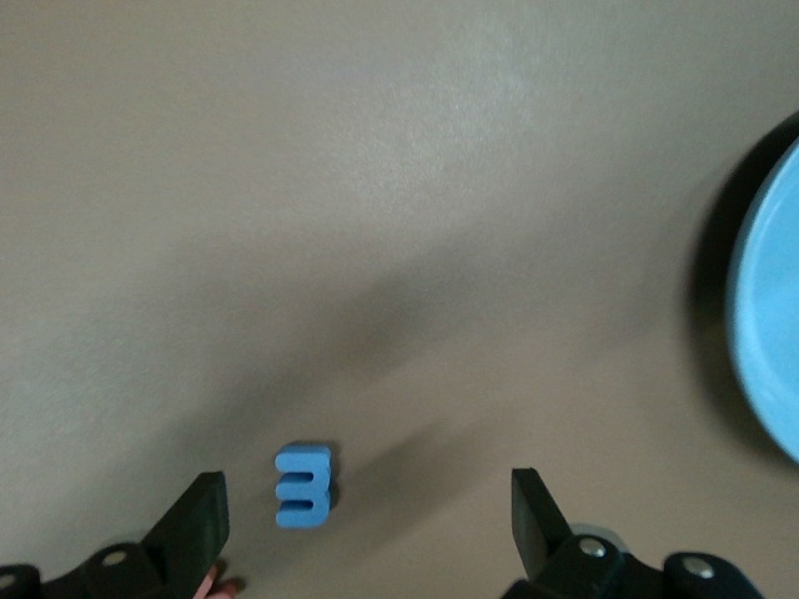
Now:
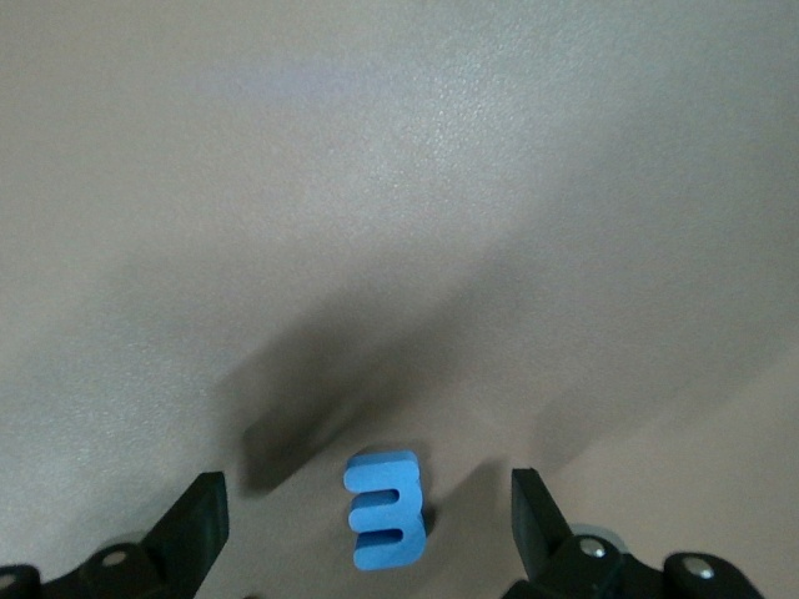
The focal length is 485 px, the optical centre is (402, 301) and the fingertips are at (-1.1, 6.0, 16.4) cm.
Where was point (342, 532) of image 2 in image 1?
[271, 498]
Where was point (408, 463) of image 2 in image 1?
[322, 455]
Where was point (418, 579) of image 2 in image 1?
[322, 538]
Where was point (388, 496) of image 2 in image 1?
[306, 477]
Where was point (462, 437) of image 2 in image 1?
[367, 437]
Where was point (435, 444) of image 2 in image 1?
[344, 443]
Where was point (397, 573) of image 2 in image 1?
[305, 531]
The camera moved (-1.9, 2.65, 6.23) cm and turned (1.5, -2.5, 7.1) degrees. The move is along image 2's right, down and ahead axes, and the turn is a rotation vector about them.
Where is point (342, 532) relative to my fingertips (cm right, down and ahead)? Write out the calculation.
In image 1: (271, 498)
Lens distortion: small
Corrected for the turn = (271, 498) rotated by (-1.5, 2.5, -7.1) degrees = (318, 524)
Parallax in x = 318 - 342 = -24 px
Pixels from centre = 318 - 402 = -84 px
Depth = (focal length × move right - pixels from centre × move ahead) / parallax = (485 × (-1.9) - (-84) × 6.23) / (-24) = (-921.5 - (-523.32)) / (-24) = -398.18 / (-24) = 16.6 cm
Right of the camera = (x - centre x) × depth / focal length = (342 - 402) × 16.6 / 485 = -2.1 cm
Down from the camera = (y - centre y) × depth / focal length = (532 - 301) × 16.6 / 485 = 7.9 cm
From the fingertips = (right, down, depth) - fingertips = (-2.1, 7.9, 16.6) - (-1.1, 6.0, 16.4) = (-1.0, 1.9, 0.2) cm
Between the fingers? no
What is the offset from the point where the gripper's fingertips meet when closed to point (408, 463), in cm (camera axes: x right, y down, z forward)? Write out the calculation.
In image 1: (322, 455)
Lens distortion: small
Corrected for the turn = (322, 455) rotated by (-1.5, 2.5, -7.1) degrees = (363, 476)
Parallax in x = 363 - 408 = -45 px
Pixels from centre = 363 - 402 = -39 px
Depth = (focal length × move right - pixels from centre × move ahead) / parallax = (485 × (-1.9) - (-39) × 6.23) / (-45) = (-921.5 - (-242.97)) / (-45) = -678.53 / (-45) = 15.1 cm
Right of the camera = (x - centre x) × depth / focal length = (408 - 402) × 15.1 / 485 = 0.2 cm
Down from the camera = (y - centre y) × depth / focal length = (463 - 301) × 15.1 / 485 = 5.0 cm
From the fingertips = (right, down, depth) - fingertips = (0.2, 5.0, 15.1) - (-1.1, 6.0, 16.4) = (1.3, -1.0, -1.3) cm
Between the fingers? maybe
